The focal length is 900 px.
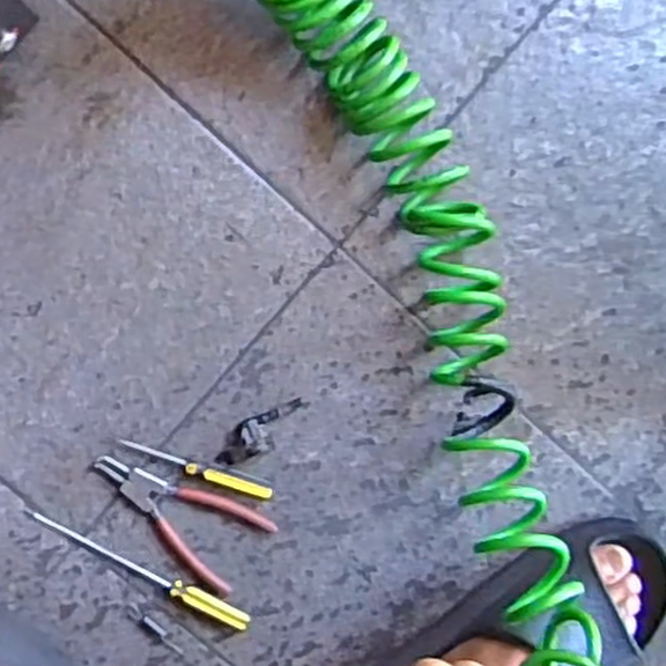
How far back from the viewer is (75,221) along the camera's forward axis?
2.116 ft

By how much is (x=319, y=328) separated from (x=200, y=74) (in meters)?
0.199

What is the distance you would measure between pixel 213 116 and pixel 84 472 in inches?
10.90

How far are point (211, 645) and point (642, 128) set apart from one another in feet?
1.661

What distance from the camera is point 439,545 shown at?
0.688 metres

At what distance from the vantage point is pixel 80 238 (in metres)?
0.646

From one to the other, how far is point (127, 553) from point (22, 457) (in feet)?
0.349

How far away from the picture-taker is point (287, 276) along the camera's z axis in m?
0.661

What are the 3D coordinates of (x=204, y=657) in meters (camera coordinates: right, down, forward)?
(-0.100, 0.251, 0.678)

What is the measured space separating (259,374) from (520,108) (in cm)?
27.2

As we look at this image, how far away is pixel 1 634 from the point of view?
64.3cm

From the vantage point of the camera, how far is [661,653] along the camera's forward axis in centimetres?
70.1

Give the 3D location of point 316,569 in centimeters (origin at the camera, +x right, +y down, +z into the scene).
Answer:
(-1.3, 18.2, 68.0)

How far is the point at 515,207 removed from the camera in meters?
0.671

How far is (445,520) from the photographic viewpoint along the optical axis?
68.5cm

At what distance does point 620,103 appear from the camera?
67.2cm

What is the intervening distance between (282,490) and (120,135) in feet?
0.935

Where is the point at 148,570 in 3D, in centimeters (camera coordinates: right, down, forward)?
(-14.0, 18.0, 66.5)
